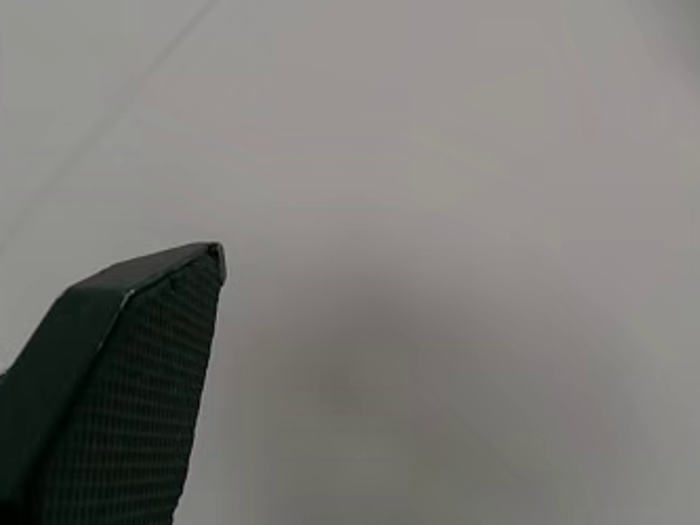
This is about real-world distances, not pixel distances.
The spot at pixel column 177, row 467 and the spot at pixel column 188, row 3 sit about 32.8 centimetres from each other.
The spot at pixel column 76, row 454 and the spot at pixel column 173, row 47 sit about 32.6 centimetres from each other.
The spot at pixel column 230, row 51 and the spot at pixel column 165, row 490 sit about 30.0 centimetres from each other.
The depth of the spot at pixel column 173, row 47 is 36.8 centimetres.
